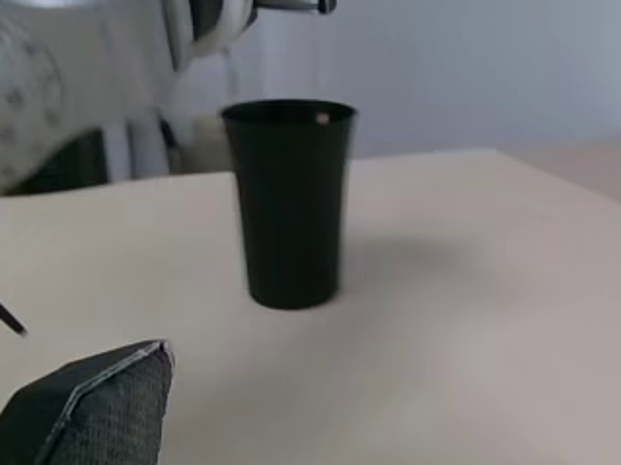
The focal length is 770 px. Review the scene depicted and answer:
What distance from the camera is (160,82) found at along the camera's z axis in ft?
0.955

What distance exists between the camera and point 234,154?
439 millimetres

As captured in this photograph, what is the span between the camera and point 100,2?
258mm

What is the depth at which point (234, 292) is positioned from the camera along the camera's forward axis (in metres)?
0.484

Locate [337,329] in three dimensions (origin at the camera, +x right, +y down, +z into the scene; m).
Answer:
(0.016, 0.056, 0.437)

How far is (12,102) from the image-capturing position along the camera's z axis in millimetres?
244

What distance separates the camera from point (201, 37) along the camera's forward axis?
0.317 m

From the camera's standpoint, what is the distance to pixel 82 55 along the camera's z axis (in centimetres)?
25.8

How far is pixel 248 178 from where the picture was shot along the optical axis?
17.24 inches

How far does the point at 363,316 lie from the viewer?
45.3 cm

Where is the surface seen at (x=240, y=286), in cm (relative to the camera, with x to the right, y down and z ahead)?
(-4.4, 3.5, 49.3)

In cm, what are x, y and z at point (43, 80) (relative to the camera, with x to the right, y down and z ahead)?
(-8.2, -4.6, 25.0)
